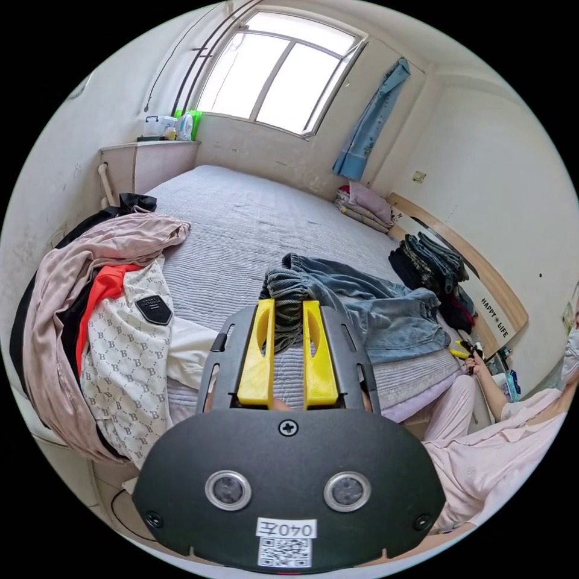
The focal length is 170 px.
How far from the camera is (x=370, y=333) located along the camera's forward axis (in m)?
0.594

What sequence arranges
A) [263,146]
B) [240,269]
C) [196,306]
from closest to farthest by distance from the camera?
[196,306], [240,269], [263,146]

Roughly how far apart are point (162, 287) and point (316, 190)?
8.124 feet

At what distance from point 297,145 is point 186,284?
238.6cm

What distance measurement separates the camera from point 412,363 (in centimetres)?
57.3

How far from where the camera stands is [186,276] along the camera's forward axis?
470 mm

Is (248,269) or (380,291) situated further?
(380,291)

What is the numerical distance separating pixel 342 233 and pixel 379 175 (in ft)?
5.619

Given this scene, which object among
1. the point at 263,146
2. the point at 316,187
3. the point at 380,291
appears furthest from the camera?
the point at 316,187

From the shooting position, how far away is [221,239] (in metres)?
0.673

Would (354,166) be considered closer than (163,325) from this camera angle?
No

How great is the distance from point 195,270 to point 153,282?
0.157 meters

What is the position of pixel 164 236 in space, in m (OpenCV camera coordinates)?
(-0.423, -0.197, 0.448)

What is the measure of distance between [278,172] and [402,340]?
7.949 ft

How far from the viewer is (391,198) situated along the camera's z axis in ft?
7.092

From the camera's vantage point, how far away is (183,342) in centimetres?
30.7

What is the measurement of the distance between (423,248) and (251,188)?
159.4cm

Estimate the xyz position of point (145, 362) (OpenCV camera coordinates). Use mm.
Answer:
(-272, 123, 230)

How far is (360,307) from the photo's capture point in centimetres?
65.4

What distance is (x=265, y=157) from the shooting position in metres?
1.834

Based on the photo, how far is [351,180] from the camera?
2.087 metres

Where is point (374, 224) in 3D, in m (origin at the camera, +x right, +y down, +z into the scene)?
(1.107, -0.966, 2.025)
